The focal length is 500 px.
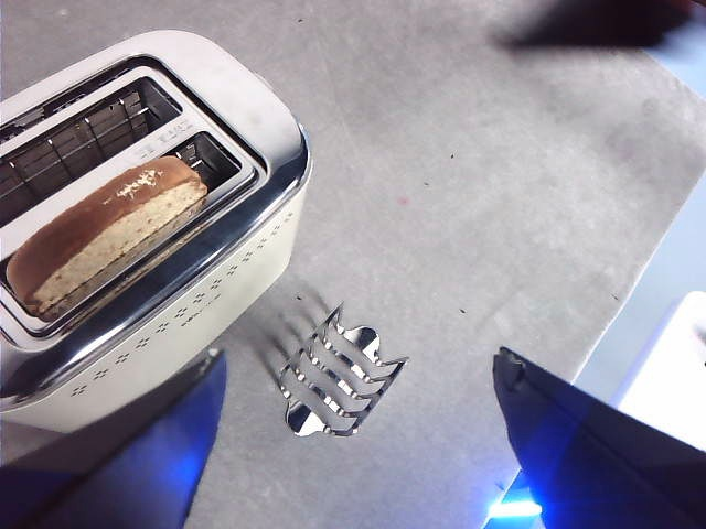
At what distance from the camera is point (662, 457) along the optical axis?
6.7 cm

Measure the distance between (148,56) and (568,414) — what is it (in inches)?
13.63

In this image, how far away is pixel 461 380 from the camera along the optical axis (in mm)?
482

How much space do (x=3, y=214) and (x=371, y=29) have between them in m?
0.479

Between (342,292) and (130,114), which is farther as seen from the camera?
(342,292)

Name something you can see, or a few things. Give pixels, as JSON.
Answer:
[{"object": "rack", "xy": [316, 388]}]

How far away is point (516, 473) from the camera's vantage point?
0.183ft

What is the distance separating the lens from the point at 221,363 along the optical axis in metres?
0.109

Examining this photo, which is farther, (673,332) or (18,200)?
(673,332)

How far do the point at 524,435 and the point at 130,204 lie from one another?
205mm

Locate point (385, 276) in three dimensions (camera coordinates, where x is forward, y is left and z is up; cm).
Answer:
(50.7, -2.5, -1.1)

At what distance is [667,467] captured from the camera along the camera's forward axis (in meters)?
0.064

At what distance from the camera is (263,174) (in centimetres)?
31.6

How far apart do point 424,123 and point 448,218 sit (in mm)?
126

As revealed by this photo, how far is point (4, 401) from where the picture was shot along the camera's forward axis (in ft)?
0.790

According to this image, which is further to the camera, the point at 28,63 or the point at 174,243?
the point at 28,63

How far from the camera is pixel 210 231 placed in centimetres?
29.1

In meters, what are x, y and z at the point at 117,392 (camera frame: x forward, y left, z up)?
(0.338, 0.164, -0.086)
